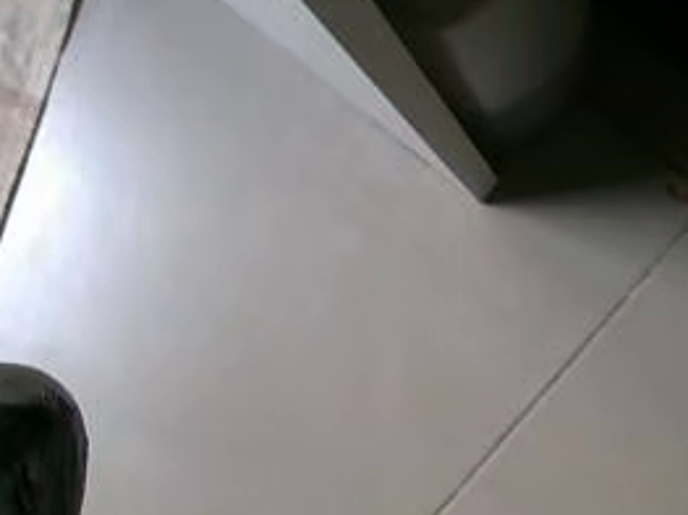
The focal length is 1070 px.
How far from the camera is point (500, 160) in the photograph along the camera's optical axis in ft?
2.178

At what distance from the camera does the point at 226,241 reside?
72.0cm

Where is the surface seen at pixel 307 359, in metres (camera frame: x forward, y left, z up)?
(0.691, 0.024, -0.067)

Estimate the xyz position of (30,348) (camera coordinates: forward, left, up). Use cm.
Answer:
(76.7, 22.9, -6.7)

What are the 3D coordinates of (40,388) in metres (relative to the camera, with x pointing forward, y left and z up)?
(0.093, 0.027, -0.012)

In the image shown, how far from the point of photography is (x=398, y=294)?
2.219 ft

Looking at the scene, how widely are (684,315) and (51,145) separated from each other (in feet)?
1.498

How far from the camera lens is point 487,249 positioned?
0.661 metres

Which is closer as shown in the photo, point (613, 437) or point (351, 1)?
point (351, 1)

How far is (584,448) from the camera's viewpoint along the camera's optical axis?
24.91 inches

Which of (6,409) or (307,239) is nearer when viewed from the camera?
(6,409)

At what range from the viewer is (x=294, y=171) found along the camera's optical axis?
71.0 cm

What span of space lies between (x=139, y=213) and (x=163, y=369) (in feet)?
0.367

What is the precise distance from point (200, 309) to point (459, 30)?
0.321 meters

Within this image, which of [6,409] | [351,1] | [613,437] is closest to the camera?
[6,409]

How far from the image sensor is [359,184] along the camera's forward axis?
0.693 m

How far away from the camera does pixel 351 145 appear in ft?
2.291

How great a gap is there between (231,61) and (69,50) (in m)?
0.131

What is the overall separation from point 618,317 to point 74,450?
57.0 cm

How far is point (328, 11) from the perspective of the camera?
0.356 m

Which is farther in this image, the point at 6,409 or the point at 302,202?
the point at 302,202

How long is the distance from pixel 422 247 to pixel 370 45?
11.15 inches

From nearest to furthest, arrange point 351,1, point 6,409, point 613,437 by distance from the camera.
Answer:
point 6,409 → point 351,1 → point 613,437
